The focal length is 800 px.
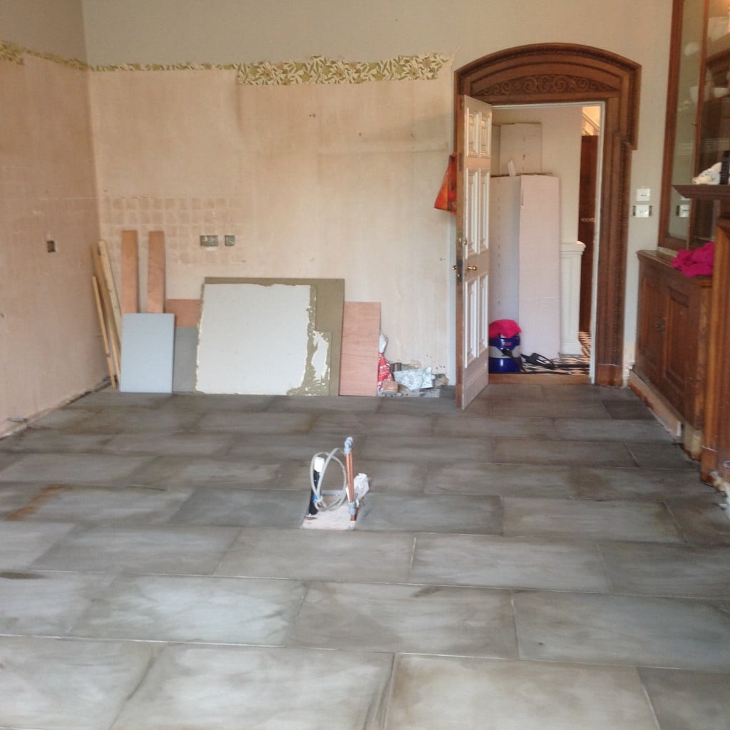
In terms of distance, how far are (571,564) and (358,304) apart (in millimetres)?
3470

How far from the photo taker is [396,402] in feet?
19.9

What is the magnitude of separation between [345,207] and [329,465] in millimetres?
2528

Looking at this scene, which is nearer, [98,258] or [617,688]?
[617,688]

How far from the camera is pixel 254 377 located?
20.8ft

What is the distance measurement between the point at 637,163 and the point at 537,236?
56.7 inches

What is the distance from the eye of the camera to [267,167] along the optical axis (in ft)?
20.8

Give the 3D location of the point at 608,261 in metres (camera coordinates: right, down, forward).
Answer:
(1.89, -0.80, 6.18)

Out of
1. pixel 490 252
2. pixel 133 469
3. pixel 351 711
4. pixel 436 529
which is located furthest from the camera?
pixel 490 252

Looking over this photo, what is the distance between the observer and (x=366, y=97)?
6.14 m

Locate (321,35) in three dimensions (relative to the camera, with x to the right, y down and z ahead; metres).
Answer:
(-0.33, -2.51, 6.09)

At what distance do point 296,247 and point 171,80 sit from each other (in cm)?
163

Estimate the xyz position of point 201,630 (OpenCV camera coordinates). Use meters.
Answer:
(-0.60, 0.97, 2.92)

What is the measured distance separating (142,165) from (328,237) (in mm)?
1622

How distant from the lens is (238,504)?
410 cm

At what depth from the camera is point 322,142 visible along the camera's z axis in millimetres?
6258

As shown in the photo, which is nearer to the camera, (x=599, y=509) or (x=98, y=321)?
(x=599, y=509)

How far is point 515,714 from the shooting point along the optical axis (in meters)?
2.42

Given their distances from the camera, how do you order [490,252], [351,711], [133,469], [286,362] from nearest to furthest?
[351,711], [133,469], [286,362], [490,252]

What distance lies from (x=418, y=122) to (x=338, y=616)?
4238 millimetres

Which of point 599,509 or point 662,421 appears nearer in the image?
point 599,509

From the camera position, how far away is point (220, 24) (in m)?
6.16

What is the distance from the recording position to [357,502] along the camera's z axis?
13.2 ft
